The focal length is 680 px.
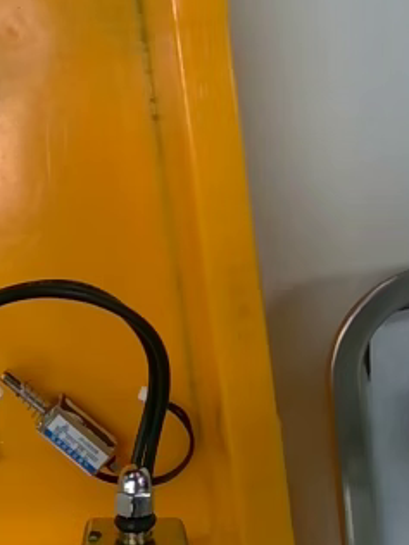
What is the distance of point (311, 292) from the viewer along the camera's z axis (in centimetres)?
27.3

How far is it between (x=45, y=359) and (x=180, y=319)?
0.06 m

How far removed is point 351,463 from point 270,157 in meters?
0.12

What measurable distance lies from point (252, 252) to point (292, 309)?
0.08m

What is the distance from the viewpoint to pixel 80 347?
0.871 ft

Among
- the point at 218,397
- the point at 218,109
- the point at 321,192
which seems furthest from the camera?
the point at 321,192

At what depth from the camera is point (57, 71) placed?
25.0 cm

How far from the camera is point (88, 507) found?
0.28m

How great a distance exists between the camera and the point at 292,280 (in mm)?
272

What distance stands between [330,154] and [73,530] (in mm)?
184

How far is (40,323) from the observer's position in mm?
262

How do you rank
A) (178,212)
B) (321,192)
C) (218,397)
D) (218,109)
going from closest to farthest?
(218,109), (218,397), (178,212), (321,192)

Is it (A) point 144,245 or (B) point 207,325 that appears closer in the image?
(B) point 207,325

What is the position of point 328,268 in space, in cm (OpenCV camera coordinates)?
(4.8, -0.2, 27.3)

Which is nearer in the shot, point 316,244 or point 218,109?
point 218,109

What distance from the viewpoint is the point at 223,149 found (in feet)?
0.64

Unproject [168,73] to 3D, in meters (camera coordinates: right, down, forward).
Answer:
(-0.011, -0.060, 0.205)

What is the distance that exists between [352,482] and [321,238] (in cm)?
9.2

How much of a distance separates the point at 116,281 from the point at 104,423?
5.8cm

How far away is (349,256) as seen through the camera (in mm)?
273

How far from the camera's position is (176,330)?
269 mm

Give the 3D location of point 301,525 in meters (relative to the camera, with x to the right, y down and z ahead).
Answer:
(0.040, 0.106, 0.288)

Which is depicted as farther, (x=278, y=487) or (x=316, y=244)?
(x=316, y=244)
